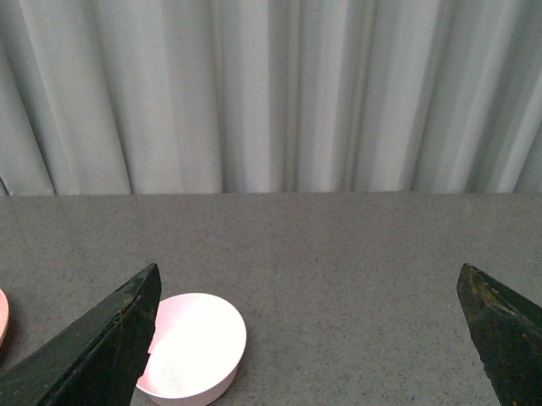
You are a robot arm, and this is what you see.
from the fingertips, is the salmon-pink plate at 197,346 under 20 cm away
A. No B. Yes
Answer: A.
